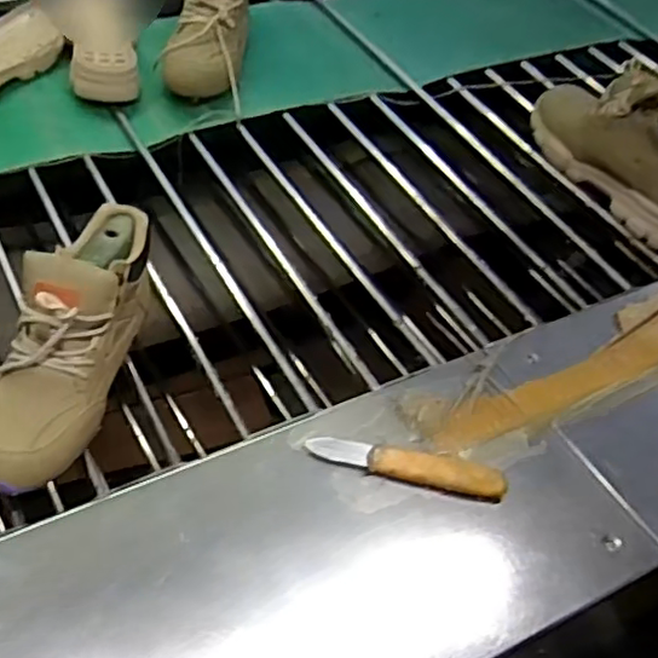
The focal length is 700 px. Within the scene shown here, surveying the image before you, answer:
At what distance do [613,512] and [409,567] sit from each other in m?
0.181

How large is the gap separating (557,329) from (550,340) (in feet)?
0.052

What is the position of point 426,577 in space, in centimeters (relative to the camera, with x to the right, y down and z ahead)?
(7.4, 19.1, 52.9)

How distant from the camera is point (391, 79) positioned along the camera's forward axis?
1067mm

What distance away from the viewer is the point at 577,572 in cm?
54.5

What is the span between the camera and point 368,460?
0.575 m

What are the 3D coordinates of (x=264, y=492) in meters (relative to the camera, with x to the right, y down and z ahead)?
(-0.052, 0.131, 0.542)

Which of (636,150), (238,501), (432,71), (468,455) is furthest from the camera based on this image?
(432,71)

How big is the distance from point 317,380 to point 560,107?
48.4cm

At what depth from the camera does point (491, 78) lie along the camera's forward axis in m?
1.110

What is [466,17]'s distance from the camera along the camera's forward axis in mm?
1220

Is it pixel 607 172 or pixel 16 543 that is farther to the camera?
pixel 607 172

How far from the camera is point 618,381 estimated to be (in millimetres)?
698

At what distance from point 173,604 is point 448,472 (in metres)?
0.240

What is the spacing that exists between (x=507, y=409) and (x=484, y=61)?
681mm

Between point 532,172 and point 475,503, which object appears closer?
point 475,503

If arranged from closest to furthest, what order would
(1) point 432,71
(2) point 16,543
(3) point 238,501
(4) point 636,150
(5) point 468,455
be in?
(2) point 16,543
(3) point 238,501
(5) point 468,455
(4) point 636,150
(1) point 432,71

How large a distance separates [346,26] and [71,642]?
101.5cm

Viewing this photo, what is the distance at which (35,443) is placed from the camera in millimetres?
508

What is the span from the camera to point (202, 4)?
37.43 inches

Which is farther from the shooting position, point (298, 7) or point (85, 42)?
point (298, 7)

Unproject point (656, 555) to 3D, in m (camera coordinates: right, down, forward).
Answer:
(0.250, 0.178, 0.561)

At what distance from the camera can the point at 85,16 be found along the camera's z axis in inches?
38.96
